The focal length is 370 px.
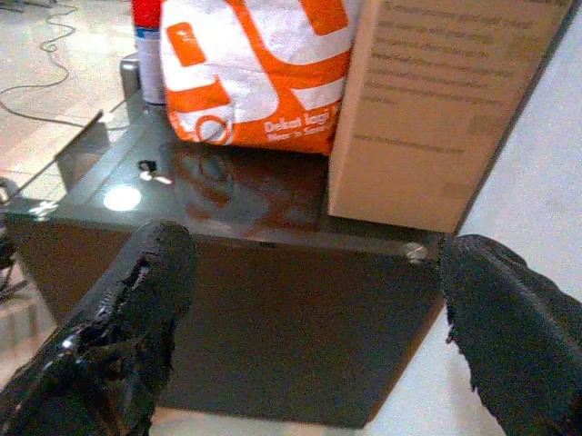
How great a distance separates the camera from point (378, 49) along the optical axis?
1.111ft

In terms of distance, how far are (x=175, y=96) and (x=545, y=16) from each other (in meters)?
0.46

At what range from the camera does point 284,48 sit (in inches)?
18.67

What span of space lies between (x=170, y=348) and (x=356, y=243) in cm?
37.4

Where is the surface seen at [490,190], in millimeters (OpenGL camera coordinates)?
(226, 27, -406)

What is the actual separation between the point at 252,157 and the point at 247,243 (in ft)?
0.61

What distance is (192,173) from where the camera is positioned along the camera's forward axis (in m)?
0.52

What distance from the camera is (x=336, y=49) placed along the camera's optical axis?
0.48 m

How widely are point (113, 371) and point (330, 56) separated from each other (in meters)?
0.49

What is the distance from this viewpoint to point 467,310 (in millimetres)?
87

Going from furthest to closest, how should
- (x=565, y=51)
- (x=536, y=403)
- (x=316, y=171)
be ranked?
(x=316, y=171) → (x=565, y=51) → (x=536, y=403)

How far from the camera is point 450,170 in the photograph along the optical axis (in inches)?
16.01

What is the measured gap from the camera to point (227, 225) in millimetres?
443

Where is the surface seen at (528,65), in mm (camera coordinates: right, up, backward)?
(225, 139, -338)

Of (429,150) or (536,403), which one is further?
(429,150)

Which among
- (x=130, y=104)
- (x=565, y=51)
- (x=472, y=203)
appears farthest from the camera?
(x=130, y=104)

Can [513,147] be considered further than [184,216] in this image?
No

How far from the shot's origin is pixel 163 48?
0.53 metres

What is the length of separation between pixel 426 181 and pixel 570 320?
377 millimetres

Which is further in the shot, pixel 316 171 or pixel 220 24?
pixel 316 171

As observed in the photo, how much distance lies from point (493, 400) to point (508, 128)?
1.244 feet

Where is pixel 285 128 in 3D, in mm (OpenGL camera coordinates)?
(-4, 128, -543)

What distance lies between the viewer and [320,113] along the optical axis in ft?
1.73
